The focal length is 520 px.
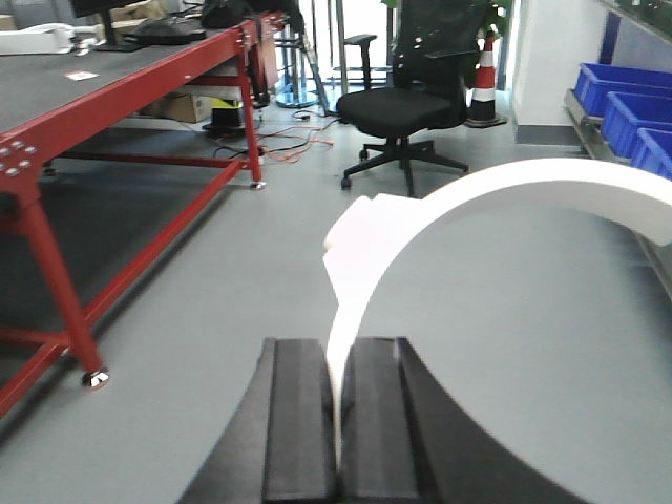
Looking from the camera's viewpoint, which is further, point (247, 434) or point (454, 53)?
point (454, 53)

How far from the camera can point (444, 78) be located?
2.613 metres

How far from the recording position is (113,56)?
1.778 meters

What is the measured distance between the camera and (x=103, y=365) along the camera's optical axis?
5.264ft

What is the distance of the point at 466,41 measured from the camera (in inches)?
102.24

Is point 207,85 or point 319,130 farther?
point 319,130

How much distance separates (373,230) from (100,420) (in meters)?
1.547

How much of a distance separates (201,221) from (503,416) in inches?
63.25

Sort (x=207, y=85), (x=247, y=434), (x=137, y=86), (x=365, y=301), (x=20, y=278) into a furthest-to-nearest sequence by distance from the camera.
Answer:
(x=207, y=85) → (x=20, y=278) → (x=137, y=86) → (x=365, y=301) → (x=247, y=434)

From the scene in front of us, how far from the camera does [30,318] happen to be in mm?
1801

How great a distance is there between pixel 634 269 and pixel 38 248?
1926 millimetres

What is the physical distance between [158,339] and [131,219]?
92.0cm

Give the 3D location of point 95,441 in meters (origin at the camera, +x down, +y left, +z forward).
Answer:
(0.540, 0.643, 1.380)

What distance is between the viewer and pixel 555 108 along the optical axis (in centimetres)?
290.7

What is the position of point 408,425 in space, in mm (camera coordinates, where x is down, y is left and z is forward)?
(32, -12, 89)

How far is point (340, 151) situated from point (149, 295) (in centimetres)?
155.9

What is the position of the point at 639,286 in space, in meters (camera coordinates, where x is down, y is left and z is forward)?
(0.172, -1.050, 1.835)

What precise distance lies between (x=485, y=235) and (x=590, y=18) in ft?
4.446

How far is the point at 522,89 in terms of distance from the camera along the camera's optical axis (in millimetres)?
2943

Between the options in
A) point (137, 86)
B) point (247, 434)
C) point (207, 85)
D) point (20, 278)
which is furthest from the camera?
point (207, 85)

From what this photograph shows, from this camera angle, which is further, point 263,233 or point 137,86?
point 263,233

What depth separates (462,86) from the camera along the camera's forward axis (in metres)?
2.560

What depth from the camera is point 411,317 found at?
5.743 ft
